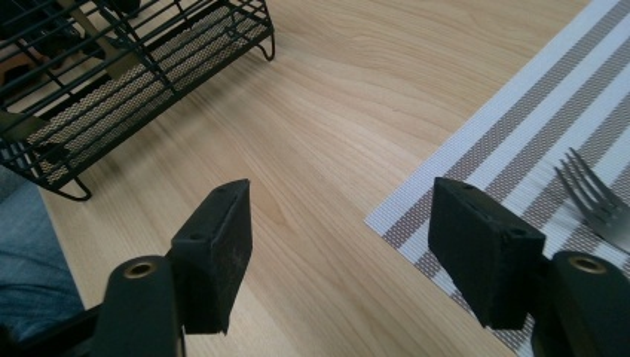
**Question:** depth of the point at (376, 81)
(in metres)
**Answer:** 0.249 m

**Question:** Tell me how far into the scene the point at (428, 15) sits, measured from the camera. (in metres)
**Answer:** 0.280 m

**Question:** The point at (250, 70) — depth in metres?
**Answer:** 0.286 m

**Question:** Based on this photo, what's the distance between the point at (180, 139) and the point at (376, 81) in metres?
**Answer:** 0.161 m

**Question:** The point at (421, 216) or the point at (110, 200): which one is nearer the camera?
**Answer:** the point at (421, 216)

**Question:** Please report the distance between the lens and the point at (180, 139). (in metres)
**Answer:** 0.256 m

